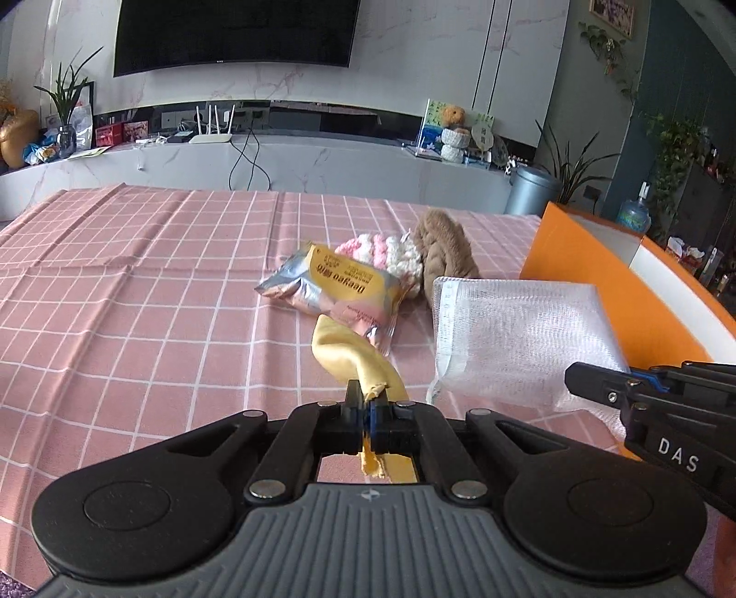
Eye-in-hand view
What is the real-world size of the yellow label at its longest (metres)? Number only. 0.066
Can you estimate how far the yellow label at 346,279 is from the brown plush toy at 440,239 (metres)? Number only. 0.089
Give the depth of the yellow label relative to the camera. Give it in metres. Number only. 0.299
What distance is the brown plush toy at 440,239 from the camera at (metres)? Number only. 0.282
